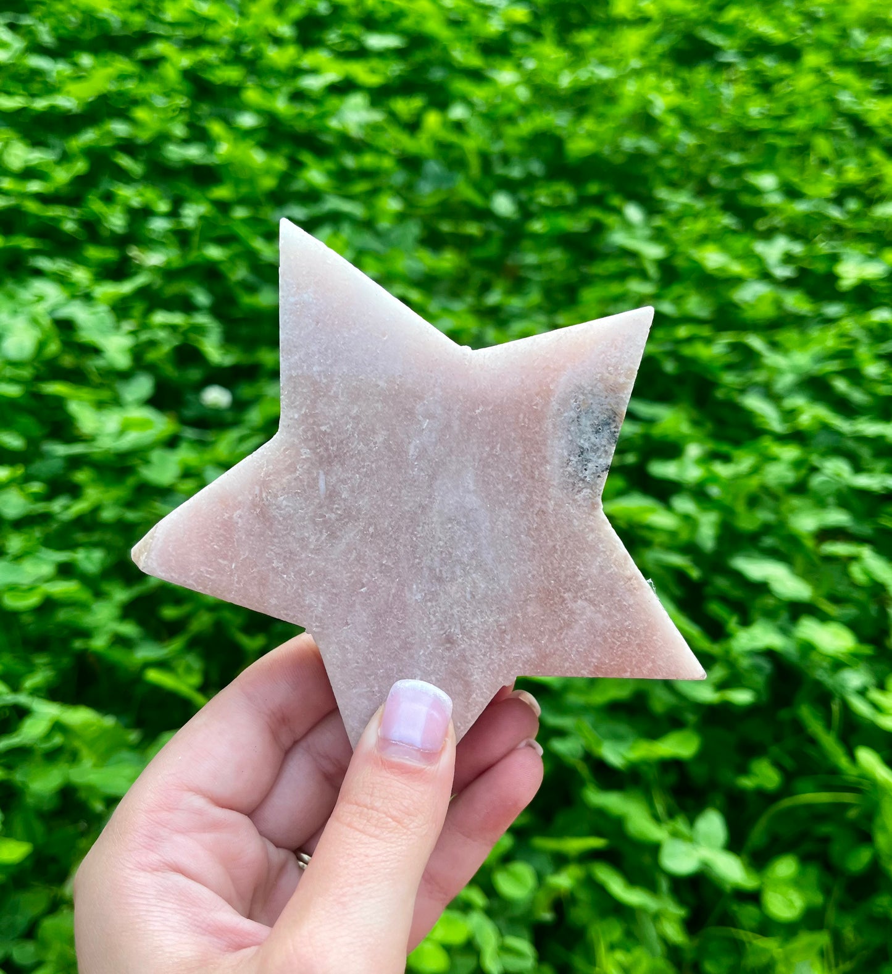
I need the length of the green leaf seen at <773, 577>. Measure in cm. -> About 2 cm, I think.
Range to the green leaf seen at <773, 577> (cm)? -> Its depth is about 27 cm.
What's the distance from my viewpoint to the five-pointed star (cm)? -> I'd estimate 21 cm.
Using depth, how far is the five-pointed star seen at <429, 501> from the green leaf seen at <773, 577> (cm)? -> I get 11 cm.
